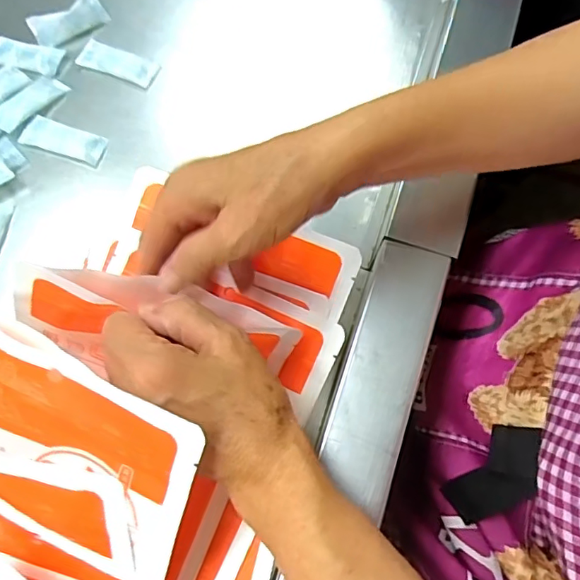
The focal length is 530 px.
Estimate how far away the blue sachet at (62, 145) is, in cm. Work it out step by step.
Edge pixels: (23, 128), (104, 155)
Real size ≈ 7.1 cm
Size in pixels = √((104 - 23)² + (155 - 128)²) = 85 px
Distance from the camera = focal length · real size / size in pixels = 530 · 7.1 / 85 = 44.3 cm
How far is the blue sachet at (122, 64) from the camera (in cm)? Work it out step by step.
Edge pixels: (81, 51), (155, 78)
Real size ≈ 7.0 cm
Size in pixels = √((155 - 81)² + (78 - 51)²) = 79 px
Distance from the camera = focal length · real size / size in pixels = 530 · 7.0 / 79 = 47.0 cm
